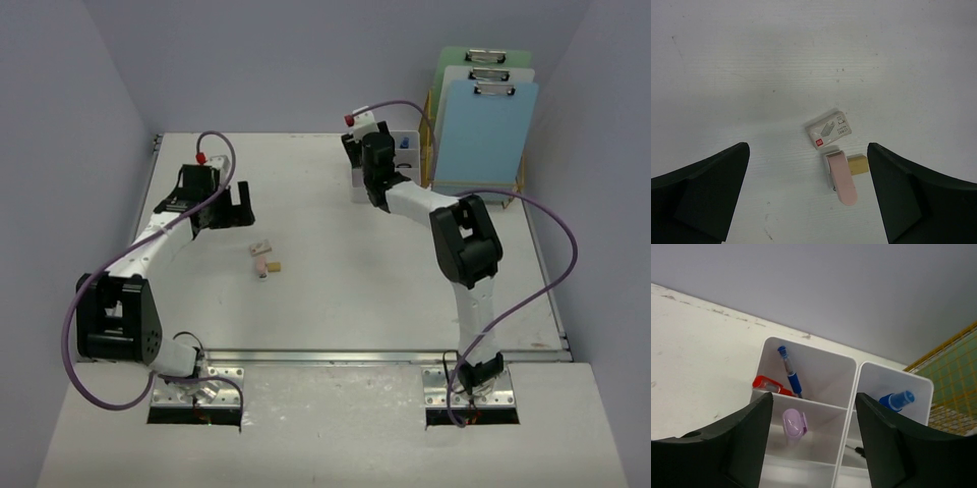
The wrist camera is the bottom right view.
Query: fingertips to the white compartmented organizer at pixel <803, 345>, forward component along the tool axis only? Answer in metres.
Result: 0.062 metres
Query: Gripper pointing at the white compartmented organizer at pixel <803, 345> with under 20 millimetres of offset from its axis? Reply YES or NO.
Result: YES
